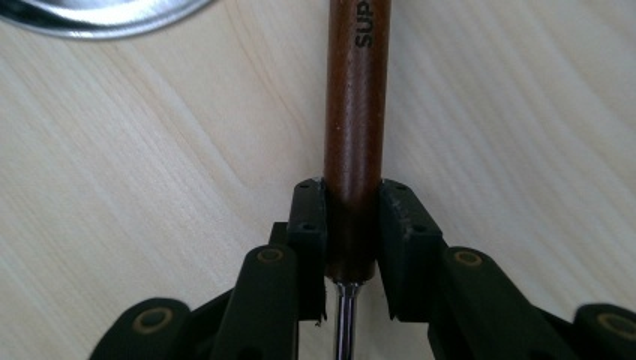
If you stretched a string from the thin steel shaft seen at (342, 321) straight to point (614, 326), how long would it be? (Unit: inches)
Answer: 2.3 inches.
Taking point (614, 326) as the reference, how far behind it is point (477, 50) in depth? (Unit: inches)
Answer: 2.6 inches.
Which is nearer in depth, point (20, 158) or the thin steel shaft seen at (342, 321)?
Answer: The thin steel shaft seen at (342, 321).
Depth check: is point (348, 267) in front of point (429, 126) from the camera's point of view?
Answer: Yes.
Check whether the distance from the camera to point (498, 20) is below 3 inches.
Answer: No.
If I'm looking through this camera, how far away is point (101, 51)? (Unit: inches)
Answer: 4.6 inches.
